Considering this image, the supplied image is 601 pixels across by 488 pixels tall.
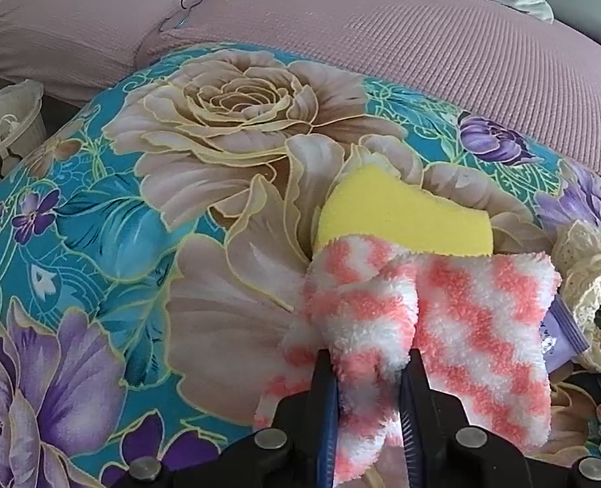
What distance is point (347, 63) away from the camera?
0.403 meters

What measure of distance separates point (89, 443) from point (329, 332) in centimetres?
15.7

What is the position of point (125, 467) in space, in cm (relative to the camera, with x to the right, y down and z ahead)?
(-9.2, 10.8, 16.7)

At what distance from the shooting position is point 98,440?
17.5cm

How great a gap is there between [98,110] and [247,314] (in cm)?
25.1

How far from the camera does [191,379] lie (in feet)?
0.647

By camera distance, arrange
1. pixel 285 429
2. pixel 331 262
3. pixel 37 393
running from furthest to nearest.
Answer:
pixel 37 393, pixel 331 262, pixel 285 429

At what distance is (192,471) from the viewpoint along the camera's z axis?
0.237 ft

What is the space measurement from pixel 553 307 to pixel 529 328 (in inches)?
4.45

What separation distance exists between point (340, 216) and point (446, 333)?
4.65 inches

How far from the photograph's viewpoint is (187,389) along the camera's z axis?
194 millimetres

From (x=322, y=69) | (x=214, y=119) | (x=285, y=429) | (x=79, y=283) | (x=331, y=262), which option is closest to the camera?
(x=285, y=429)

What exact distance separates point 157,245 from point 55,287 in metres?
0.074

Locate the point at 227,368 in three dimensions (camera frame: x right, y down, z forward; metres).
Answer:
(-0.039, 0.064, 0.201)

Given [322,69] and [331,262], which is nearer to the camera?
[331,262]

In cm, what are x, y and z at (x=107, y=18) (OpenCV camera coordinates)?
(-35.1, -38.9, 57.3)

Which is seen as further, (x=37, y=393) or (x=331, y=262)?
(x=37, y=393)

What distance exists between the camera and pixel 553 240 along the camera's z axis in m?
0.257

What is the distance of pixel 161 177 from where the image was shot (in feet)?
0.881

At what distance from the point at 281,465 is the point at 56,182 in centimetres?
28.9

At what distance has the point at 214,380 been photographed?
19.8cm

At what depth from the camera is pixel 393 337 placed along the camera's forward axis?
10.5 centimetres
